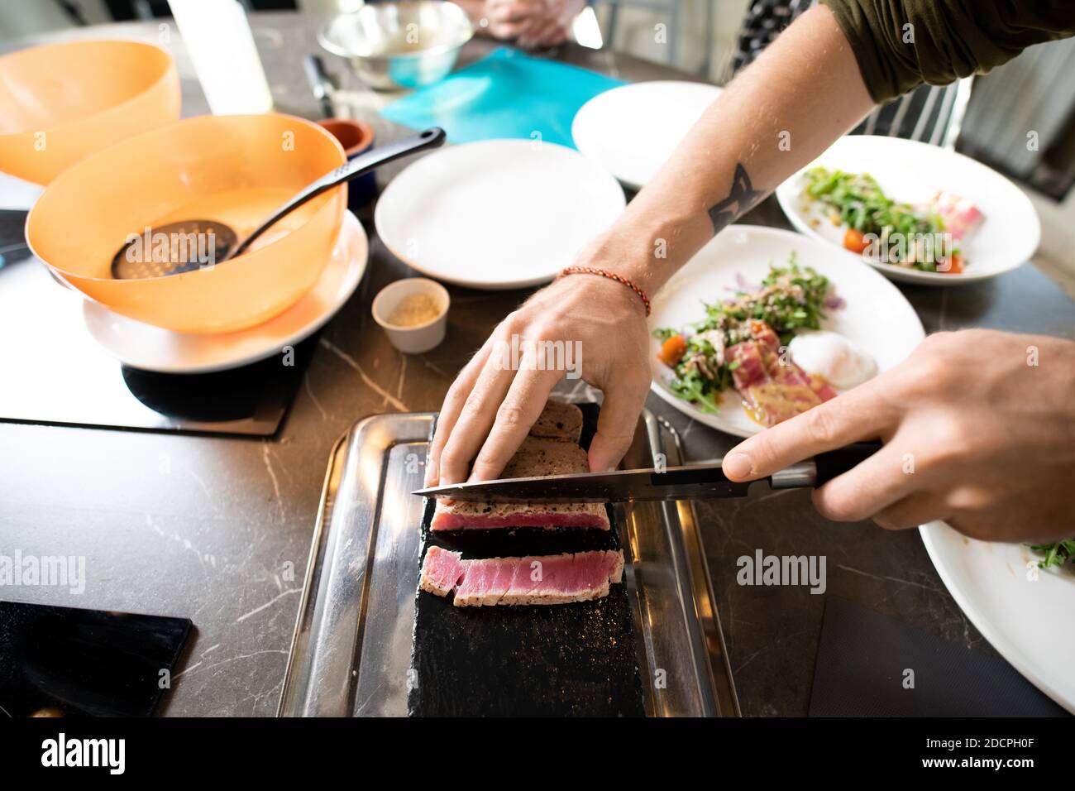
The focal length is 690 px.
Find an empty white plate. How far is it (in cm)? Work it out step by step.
Location: (242, 341)
Edges: (113, 357), (360, 279)
Apparent span = √((360 - 113)² + (357 - 279)²) = 259 px
True span ≈ 20.0 cm
Distance = focal length · true span / apparent span = 690 · 20.0 / 259 = 53.3 cm
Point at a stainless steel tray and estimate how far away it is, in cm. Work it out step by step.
Location: (387, 582)
Edges: (307, 572), (713, 598)
Apparent span = √((713 - 307)² + (598 - 572)²) = 407 px
True span ≈ 25.2 cm
Distance = focal length · true span / apparent span = 690 · 25.2 / 407 = 42.7 cm
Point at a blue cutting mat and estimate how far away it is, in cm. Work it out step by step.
Location: (504, 99)
Edges: (380, 112), (622, 84)
Apparent span = √((622 - 380)² + (112 - 84)²) = 244 px
True span ≈ 28.8 cm
Distance = focal length · true span / apparent span = 690 · 28.8 / 244 = 81.4 cm
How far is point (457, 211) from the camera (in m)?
0.651
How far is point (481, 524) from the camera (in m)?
0.451
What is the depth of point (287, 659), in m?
0.413
